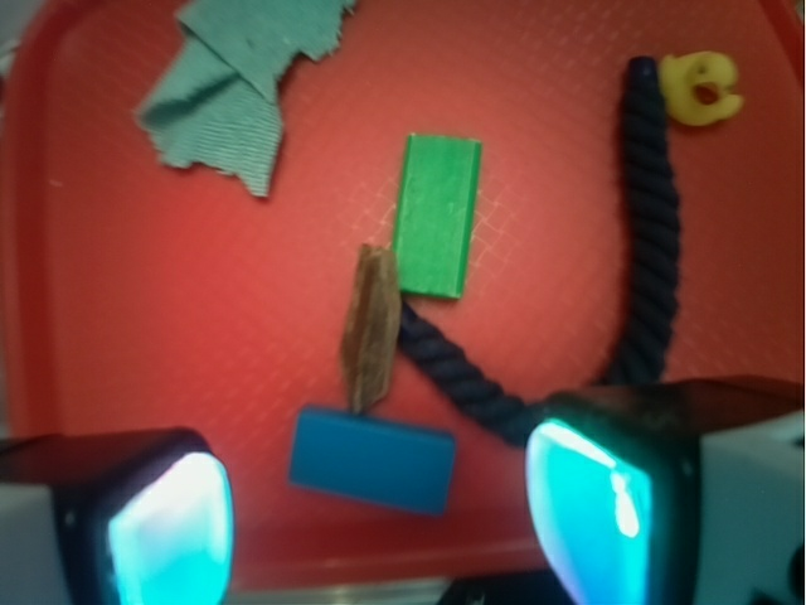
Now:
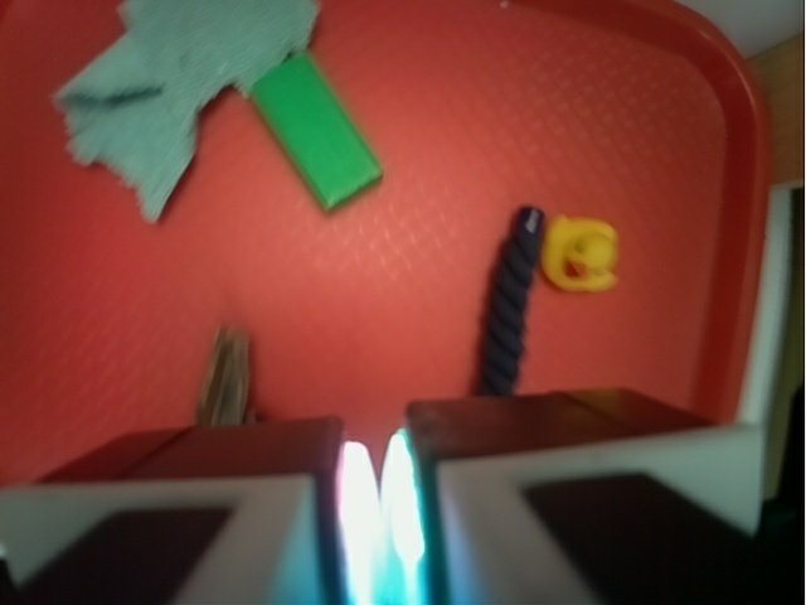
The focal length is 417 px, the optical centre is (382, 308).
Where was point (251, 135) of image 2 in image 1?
[331, 89]
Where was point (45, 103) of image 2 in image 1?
[129, 132]
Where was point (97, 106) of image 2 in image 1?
[178, 112]
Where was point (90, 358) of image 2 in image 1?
[230, 357]
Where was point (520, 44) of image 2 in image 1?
out of view
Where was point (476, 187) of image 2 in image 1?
[566, 61]
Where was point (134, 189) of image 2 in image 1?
[235, 174]
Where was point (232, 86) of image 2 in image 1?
[300, 52]
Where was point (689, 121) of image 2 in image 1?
out of view
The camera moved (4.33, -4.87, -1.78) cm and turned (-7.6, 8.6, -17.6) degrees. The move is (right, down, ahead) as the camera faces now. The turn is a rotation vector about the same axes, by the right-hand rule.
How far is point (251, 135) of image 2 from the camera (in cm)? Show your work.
Same point in image 1: (331, 89)
Lens distortion: small
Without the rotation = (331, 89) rotated by (7.6, -8.6, 17.6) degrees = (346, -8)
Shift in y = -8 − 135 = -143 px
Pixels from centre = -8 − 308 = -316 px
Depth = (focal length × move down − pixels from centre × move ahead) / shift = (417 × (-4.87) − (-316) × (-1.78)) / (-143) = (-2030.79 − 562.48) / (-143) = -2593.27 / (-143) = 18.1 cm
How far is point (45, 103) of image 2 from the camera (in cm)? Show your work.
Same point in image 1: (129, 132)
Lens distortion: too large to triangulate
Estimated depth ≈ 17.3 cm
